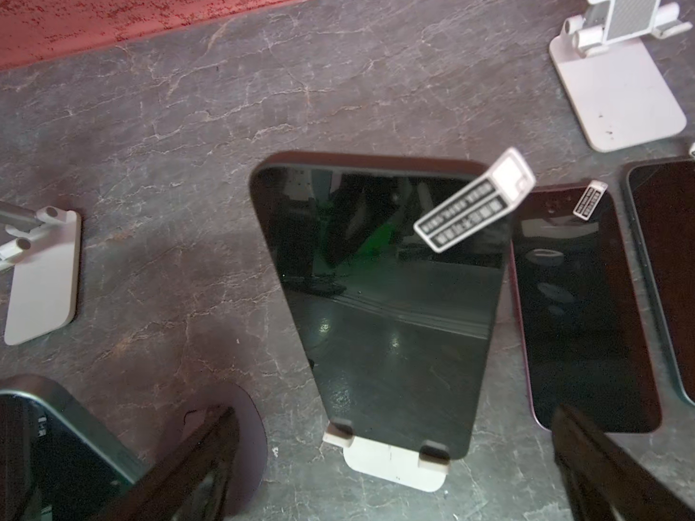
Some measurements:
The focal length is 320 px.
Let's figure out how wide the white printed tag located at (496, 193) is. Report lengths in cm. Round it.
Answer:
1 cm.
Say the depth of the white printed tag located at (496, 193). Report lengths in cm. Round it.
Answer:
7 cm.
What is the longest dimension of the white printed tag located at (496, 193)? Report lengths in cm. Round it.
Answer:
3 cm.
